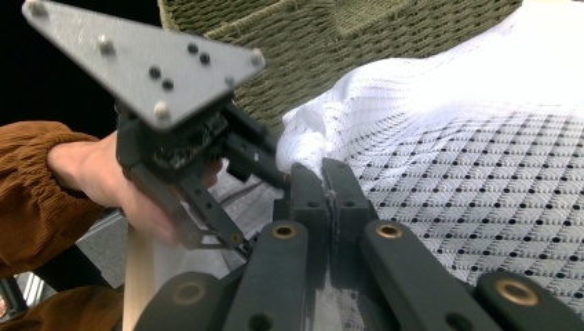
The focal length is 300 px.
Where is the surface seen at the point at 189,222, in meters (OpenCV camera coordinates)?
(-0.058, 0.032, 0.168)

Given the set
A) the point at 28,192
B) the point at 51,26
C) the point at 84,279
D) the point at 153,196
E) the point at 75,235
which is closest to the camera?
the point at 51,26

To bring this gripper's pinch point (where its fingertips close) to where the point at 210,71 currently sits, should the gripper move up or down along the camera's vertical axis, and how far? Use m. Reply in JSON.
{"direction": "up", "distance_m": 0.047}

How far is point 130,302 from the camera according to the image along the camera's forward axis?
0.843 ft

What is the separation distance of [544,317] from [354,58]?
0.289 metres

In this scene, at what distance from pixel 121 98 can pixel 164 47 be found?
0.097 ft

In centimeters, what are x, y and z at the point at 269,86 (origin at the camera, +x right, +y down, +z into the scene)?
(-2.1, -7.6, 28.8)

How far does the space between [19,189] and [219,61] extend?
0.201 metres

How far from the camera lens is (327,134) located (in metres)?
0.157

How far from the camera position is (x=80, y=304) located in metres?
0.387

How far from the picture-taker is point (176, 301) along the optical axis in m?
0.053

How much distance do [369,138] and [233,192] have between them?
141 millimetres

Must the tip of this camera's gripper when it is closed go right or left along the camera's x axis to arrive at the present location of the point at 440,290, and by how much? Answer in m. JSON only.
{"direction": "right", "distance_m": 0.017}

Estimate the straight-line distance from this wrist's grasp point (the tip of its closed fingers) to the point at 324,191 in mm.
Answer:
20

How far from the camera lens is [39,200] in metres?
0.225

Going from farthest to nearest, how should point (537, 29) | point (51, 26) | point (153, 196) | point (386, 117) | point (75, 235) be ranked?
point (537, 29)
point (75, 235)
point (386, 117)
point (153, 196)
point (51, 26)

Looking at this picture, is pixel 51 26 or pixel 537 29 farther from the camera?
pixel 537 29

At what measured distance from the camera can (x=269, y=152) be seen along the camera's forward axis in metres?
0.198

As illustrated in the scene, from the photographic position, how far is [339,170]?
0.105 meters

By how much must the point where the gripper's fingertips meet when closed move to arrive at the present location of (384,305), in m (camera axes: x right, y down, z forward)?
(0.011, 0.023, -0.050)

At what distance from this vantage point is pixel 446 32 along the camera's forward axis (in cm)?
32.1

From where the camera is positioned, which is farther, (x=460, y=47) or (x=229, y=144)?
(x=460, y=47)

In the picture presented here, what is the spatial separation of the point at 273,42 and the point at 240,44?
3.0cm

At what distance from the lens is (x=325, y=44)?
0.285 meters

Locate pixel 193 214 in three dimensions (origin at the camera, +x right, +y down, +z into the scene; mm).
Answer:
(-56, 28, 169)

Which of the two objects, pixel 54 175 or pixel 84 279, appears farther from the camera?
pixel 84 279

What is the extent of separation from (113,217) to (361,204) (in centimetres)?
156.5
